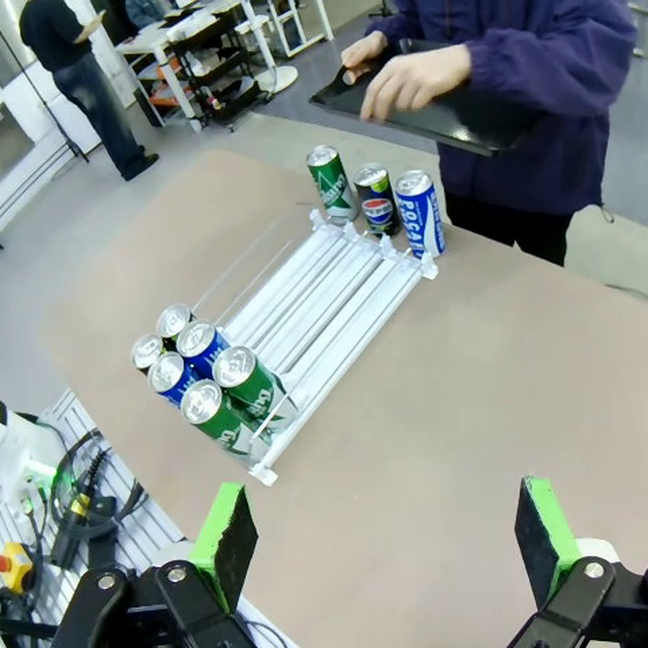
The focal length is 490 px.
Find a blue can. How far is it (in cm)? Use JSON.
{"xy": [415, 188], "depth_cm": 62.1}
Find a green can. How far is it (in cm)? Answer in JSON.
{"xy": [324, 162], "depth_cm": 70.0}
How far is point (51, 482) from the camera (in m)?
0.773
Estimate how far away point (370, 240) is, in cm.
74.9
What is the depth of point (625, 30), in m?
0.524
